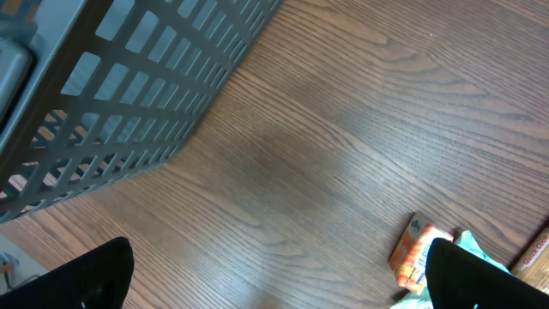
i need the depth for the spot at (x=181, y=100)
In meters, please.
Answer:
0.279 m, roughly.
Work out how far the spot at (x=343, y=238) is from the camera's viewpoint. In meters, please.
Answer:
0.357 m from the camera.
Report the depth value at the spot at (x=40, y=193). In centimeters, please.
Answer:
Approximately 18.4 cm.
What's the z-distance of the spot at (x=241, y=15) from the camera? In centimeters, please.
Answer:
Close to 27.3 cm.
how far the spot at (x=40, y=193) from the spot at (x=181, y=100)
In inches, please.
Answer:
Roughly 5.5 in in a straight line.
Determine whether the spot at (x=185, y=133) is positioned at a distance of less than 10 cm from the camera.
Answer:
no
